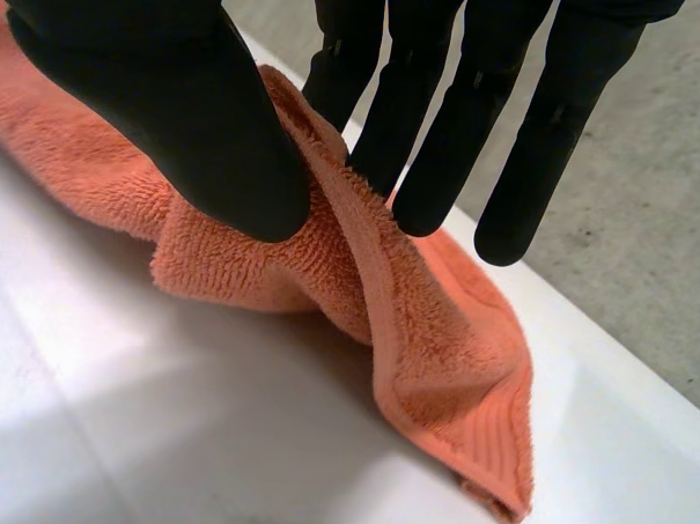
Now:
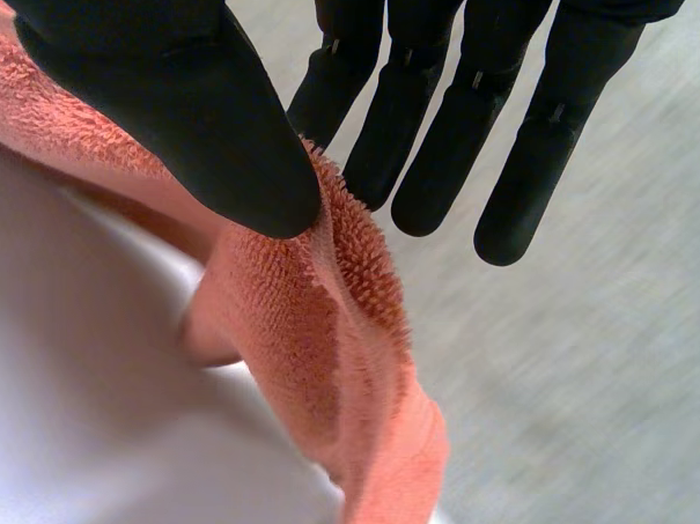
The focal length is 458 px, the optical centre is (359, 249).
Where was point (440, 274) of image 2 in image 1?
[653, 135]
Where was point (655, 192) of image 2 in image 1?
out of view
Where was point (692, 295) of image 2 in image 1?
out of view
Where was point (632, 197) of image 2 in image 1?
out of view
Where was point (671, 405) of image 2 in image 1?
out of view
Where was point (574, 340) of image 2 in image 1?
out of view
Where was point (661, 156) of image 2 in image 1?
out of view
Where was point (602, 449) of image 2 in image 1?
out of view
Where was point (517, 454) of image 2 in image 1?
out of view
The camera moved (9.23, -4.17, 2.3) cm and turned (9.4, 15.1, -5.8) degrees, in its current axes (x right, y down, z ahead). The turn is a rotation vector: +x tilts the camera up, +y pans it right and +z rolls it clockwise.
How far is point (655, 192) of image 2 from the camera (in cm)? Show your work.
Same point in image 1: out of view, so can't triangulate
Estimated depth ≈ 50.0 cm
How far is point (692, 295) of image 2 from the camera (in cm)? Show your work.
Same point in image 1: out of view, so can't triangulate
Estimated depth ≈ 47.8 cm
